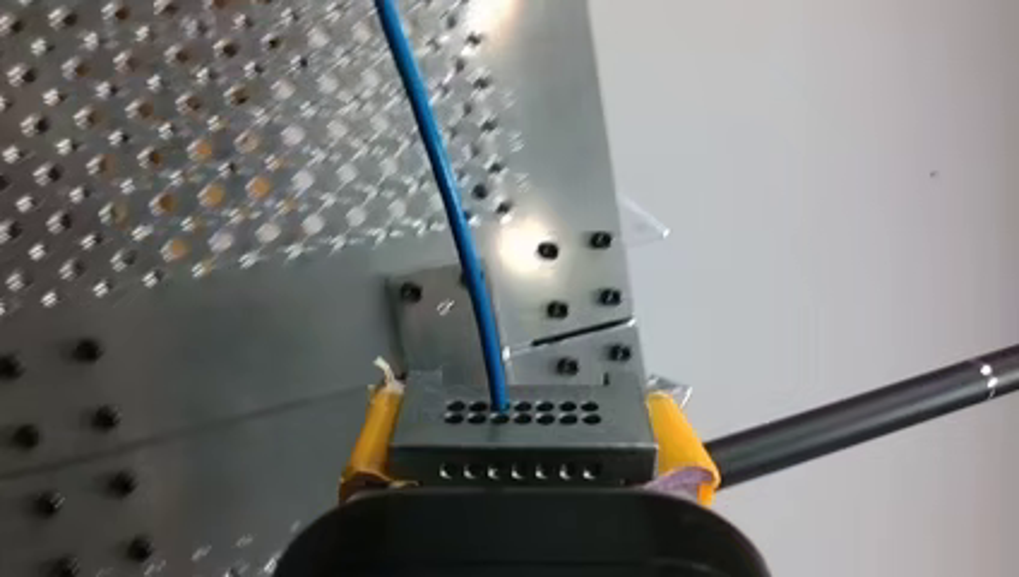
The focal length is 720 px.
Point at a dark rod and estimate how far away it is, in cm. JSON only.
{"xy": [868, 417], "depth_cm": 46.7}
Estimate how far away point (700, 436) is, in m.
0.436
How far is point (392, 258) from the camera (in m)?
0.345
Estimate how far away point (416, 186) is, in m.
0.345
